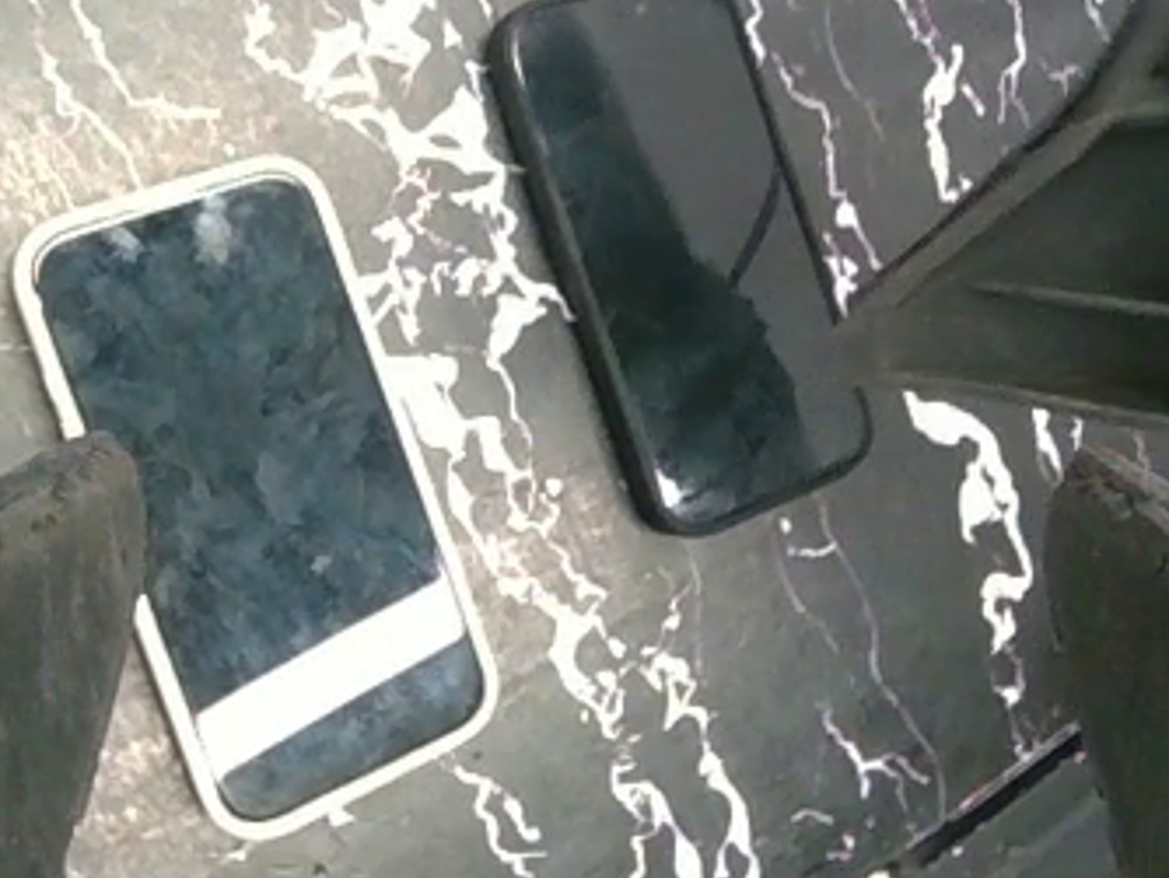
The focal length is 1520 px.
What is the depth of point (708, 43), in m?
0.43
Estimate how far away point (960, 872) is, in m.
0.45
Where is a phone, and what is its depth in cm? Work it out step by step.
Position in the image: (201, 337)
Edges: (151, 189), (365, 792)
Span in pixels = sqrt((365 - 151)**2 + (792 - 189)**2) = 640 px
Physical span ~ 15.1 cm
Distance = focal length * physical span / span in pixels = 1520 * 15.1 / 640 = 35.9 cm
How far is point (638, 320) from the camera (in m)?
0.41
